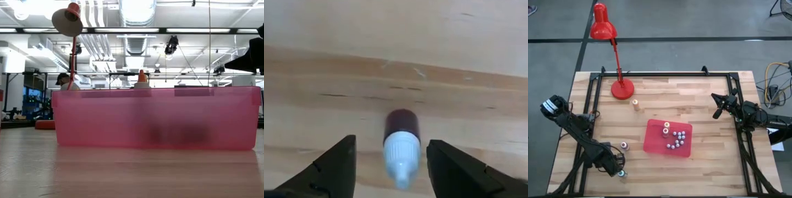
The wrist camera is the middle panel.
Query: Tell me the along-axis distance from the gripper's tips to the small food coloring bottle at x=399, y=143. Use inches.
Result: 0.2 inches.
